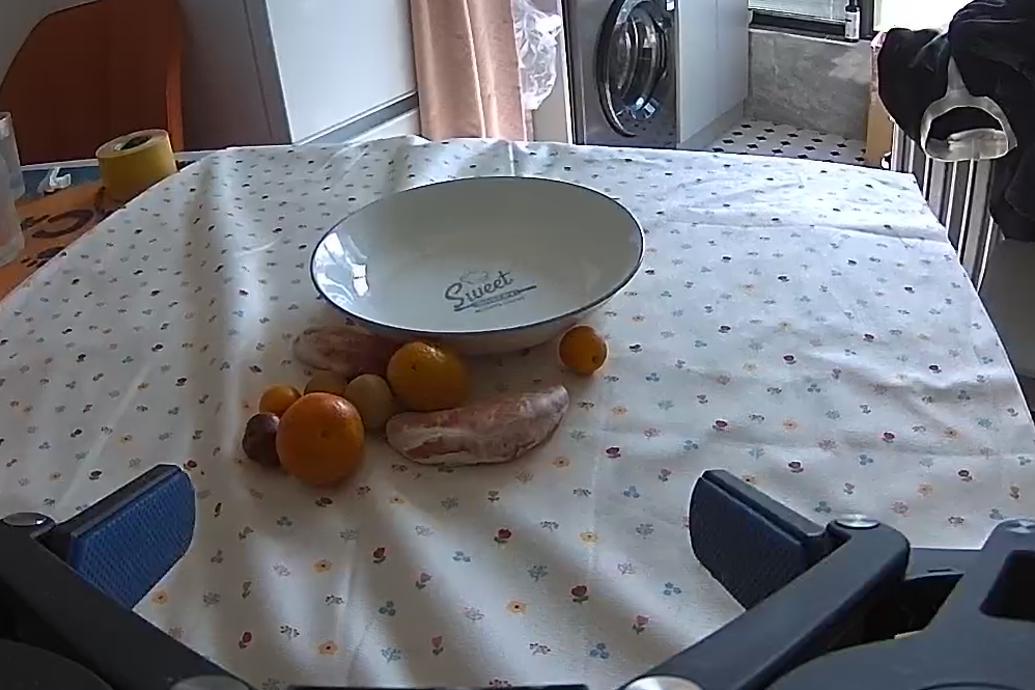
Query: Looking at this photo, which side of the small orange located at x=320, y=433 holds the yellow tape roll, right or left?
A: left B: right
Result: A
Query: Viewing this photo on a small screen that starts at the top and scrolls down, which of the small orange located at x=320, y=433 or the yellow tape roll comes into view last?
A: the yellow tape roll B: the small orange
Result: B
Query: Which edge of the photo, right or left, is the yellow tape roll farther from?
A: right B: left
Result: A
